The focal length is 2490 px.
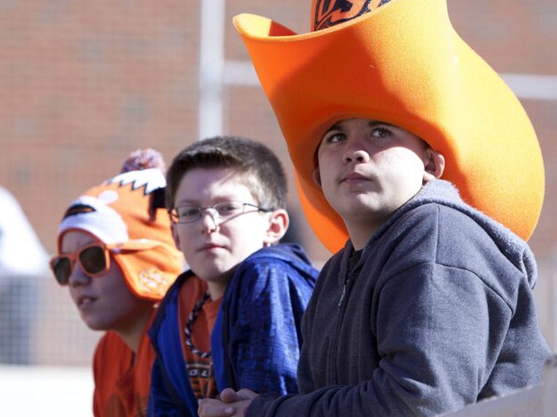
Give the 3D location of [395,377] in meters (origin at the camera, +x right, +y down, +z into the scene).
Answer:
(0.22, 0.31, 4.57)

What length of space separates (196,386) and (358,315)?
86.1 inches

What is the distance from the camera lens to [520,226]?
5.86 metres

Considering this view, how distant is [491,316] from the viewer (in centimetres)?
479

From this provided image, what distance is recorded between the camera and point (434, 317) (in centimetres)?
457

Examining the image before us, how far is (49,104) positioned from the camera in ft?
73.5

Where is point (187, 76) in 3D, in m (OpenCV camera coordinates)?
(-0.84, -1.22, 23.02)

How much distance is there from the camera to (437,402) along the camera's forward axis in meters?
4.52

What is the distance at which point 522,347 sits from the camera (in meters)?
5.01

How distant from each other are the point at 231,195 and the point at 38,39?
15.4m

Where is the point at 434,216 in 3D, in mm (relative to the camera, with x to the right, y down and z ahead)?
(310, 15, 4950)

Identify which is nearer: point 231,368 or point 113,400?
point 231,368

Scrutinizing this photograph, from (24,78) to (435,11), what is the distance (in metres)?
17.2

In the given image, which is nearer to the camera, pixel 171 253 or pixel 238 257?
pixel 238 257

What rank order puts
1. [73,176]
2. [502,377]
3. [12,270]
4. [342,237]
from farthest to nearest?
[73,176] → [12,270] → [342,237] → [502,377]

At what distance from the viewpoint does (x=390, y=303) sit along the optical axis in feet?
15.6

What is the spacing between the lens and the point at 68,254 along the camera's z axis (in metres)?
8.72

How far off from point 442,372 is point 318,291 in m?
1.27

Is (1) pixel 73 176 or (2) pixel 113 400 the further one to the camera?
(1) pixel 73 176

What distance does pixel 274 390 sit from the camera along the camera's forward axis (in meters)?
6.32

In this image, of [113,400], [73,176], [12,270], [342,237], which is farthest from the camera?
[73,176]

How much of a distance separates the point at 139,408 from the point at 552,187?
47.9ft

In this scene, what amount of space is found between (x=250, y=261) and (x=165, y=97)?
52.5 ft
